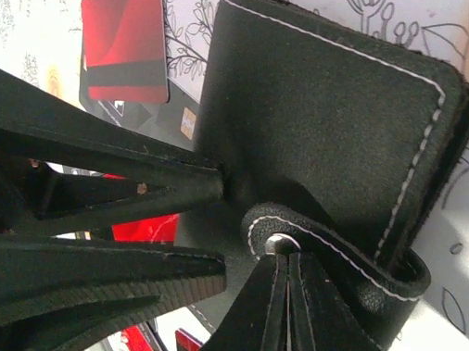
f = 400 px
- gripper centering move for the red card at pixel (124, 59): Left 82 mm, up 22 mm.
- tool tip to the red card at pixel (124, 59) along axis: 111 mm.
